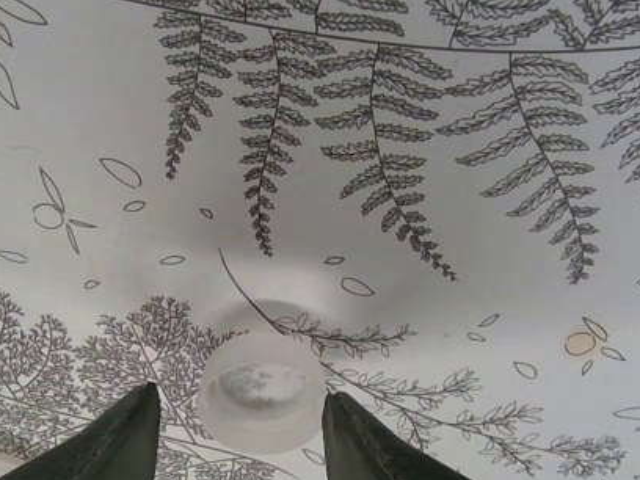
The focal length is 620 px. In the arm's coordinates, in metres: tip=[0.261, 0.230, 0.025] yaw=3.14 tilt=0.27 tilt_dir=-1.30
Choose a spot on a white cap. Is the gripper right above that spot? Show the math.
White cap: pixel (259, 389)
Spot straight below the gripper: (242, 371)
Error right in the image ≈ 0.005 m
Error up in the image ≈ -0.006 m
Image right, in the arm's axes = (cos(yaw), sin(yaw)) = (cos(3.14), sin(3.14)) = (-1.000, 0.002)
Image up, in the arm's axes = (-sin(yaw), cos(yaw)) = (-0.002, -1.000)
Move = error right * image right + error up * image up = 0.005 * (-1.000, 0.002) + (-0.006) * (-0.002, -1.000) = (-0.005, 0.006) m
New position = tip + move = (0.261, 0.230) + (-0.005, 0.006) = (0.256, 0.236) m
Distance to move = sqrt((-0.005)^2 + 0.006^2) = 0.008 m
Lined up (within 0.02 m)? 0.008 < 0.02, so yes
